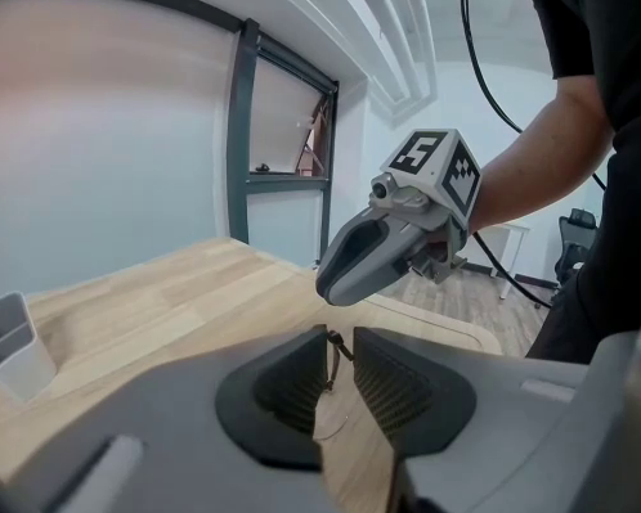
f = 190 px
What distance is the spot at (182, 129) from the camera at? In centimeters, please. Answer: 66.1 cm
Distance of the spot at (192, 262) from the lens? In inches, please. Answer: 18.0 in
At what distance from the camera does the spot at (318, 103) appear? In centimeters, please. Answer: 137.0 cm
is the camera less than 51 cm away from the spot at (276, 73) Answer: no
